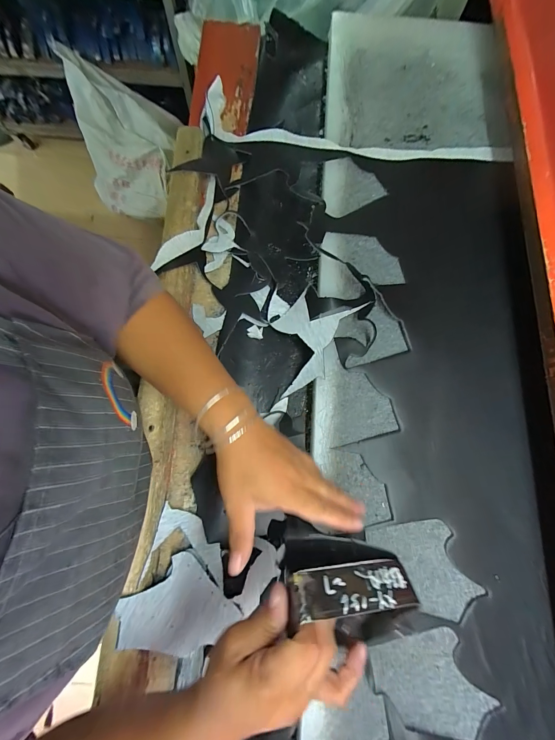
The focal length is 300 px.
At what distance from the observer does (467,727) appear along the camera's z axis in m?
0.330

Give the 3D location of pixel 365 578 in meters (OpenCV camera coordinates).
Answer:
(0.072, 0.170, 0.242)

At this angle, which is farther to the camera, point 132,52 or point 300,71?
point 132,52

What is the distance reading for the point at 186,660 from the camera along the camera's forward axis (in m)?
0.347

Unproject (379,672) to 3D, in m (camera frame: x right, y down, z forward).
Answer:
(0.117, 0.346, 0.340)

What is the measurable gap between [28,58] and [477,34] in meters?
1.449

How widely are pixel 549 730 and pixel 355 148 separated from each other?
79.9cm

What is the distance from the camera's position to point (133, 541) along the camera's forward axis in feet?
0.832

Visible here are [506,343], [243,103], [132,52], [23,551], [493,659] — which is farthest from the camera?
[132,52]

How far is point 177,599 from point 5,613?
9.25 inches

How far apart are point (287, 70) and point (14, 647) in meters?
0.788

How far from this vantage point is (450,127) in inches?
19.96

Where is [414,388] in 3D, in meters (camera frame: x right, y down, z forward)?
(0.190, 0.025, 0.413)

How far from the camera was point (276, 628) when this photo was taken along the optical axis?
9.11 inches

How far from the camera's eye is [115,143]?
4.020 ft

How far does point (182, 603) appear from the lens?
35.2 centimetres

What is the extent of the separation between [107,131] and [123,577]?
5.168 feet

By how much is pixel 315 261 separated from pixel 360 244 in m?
0.072

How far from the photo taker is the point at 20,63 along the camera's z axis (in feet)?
3.521

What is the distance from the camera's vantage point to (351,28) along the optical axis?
1.735ft

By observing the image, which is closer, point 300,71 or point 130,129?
point 300,71

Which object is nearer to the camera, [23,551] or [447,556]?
[23,551]

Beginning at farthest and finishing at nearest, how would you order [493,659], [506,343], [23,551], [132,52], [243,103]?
1. [132,52]
2. [243,103]
3. [506,343]
4. [493,659]
5. [23,551]
